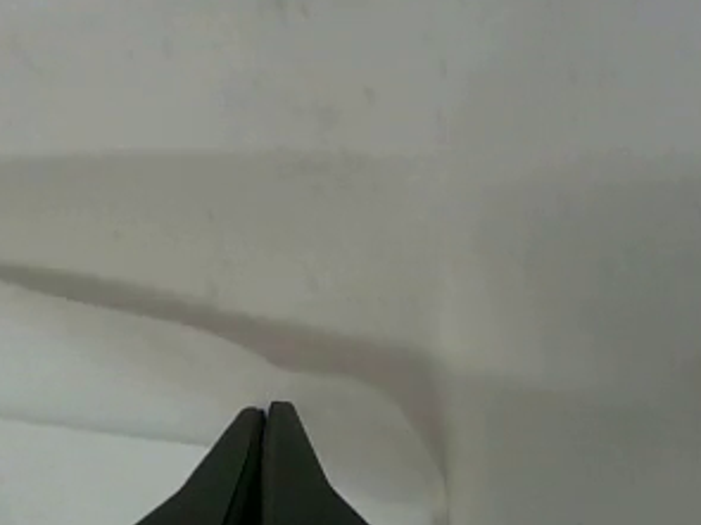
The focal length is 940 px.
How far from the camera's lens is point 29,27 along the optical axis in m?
0.268

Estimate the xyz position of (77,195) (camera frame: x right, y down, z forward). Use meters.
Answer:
(-0.080, -0.019, 0.269)

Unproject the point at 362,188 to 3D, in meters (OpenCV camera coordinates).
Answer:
(0.002, -0.017, 0.215)

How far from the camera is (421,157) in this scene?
0.205 meters

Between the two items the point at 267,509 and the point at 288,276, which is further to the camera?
the point at 288,276

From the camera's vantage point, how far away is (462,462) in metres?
0.212

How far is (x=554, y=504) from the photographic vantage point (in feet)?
0.662

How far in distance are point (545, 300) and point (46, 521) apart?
196 millimetres

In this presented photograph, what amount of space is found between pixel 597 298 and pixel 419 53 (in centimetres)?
6.3

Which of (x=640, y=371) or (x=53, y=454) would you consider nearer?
(x=640, y=371)

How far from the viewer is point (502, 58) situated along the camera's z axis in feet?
0.627

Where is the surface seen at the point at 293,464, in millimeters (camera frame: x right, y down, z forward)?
(-7, 25, 115)

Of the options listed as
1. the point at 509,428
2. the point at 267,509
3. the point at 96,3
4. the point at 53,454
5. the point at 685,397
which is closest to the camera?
the point at 267,509

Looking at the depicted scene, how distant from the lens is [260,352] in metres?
0.240

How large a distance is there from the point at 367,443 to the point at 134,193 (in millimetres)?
94

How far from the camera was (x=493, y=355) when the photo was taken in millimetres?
203

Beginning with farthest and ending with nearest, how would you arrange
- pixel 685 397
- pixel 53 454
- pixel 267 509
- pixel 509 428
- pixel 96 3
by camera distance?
pixel 53 454, pixel 96 3, pixel 509 428, pixel 685 397, pixel 267 509

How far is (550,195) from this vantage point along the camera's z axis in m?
0.190

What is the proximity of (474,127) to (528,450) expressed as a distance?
70mm

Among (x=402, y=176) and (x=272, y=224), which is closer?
(x=402, y=176)

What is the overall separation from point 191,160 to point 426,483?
0.101m

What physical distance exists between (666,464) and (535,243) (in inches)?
2.00

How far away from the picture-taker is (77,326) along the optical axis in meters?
0.275
